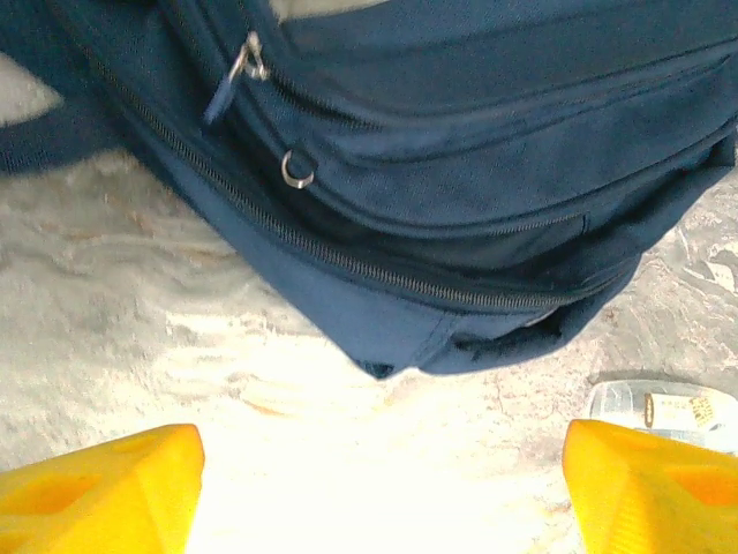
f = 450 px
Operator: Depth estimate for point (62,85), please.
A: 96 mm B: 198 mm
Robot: B
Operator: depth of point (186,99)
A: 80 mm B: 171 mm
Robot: B
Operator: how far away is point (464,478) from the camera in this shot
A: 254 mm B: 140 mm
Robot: A
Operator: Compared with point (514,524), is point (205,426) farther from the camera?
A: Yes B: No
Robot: B
